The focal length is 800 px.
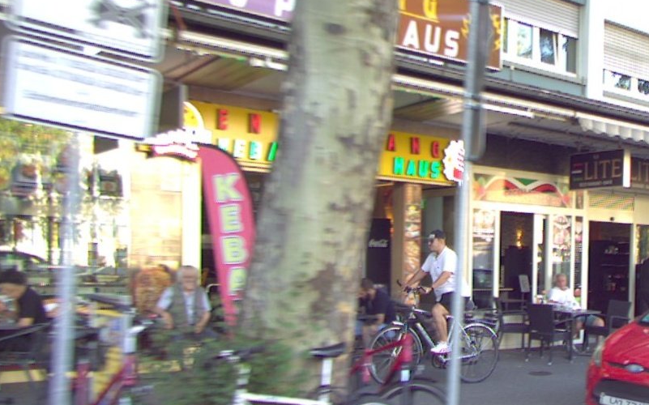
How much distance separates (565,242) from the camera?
45.3ft

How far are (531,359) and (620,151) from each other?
363cm

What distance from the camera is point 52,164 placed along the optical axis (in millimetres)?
9573

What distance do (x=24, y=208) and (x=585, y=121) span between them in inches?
357

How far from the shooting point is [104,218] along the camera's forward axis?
971cm

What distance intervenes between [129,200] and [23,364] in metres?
2.40

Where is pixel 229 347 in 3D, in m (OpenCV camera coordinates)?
(-0.48, 0.72, 4.25)

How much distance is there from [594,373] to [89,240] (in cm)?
1020

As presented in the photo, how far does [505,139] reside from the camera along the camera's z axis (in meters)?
12.8

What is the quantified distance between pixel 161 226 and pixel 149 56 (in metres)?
6.28

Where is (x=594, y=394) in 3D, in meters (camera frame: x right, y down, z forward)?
(2.49, 1.70, 7.06)

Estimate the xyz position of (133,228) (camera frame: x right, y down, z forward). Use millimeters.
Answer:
(-2143, 304, 9770)

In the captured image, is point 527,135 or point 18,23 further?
point 527,135

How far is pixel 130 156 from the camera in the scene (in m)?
9.73

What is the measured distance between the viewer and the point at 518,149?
13.0 m

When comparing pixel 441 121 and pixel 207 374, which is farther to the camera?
pixel 441 121

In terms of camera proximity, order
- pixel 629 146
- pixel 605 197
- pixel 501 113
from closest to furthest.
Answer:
pixel 501 113 < pixel 629 146 < pixel 605 197

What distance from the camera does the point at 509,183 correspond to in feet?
41.9

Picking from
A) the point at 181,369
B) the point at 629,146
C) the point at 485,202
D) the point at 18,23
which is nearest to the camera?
the point at 18,23

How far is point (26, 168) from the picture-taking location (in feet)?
31.0

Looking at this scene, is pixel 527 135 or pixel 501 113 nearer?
pixel 501 113

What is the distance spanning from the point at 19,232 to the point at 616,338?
29.2ft

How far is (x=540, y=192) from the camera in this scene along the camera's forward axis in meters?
13.2
